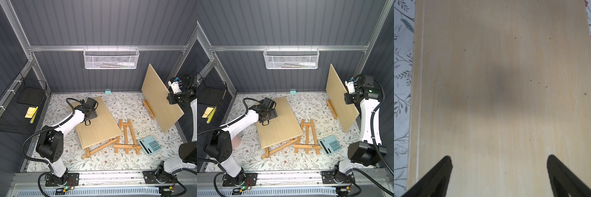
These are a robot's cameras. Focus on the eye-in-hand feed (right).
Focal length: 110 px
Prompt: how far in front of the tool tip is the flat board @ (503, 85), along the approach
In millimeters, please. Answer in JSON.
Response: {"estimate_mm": 97}

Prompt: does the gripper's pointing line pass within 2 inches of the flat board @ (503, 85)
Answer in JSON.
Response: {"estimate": true}

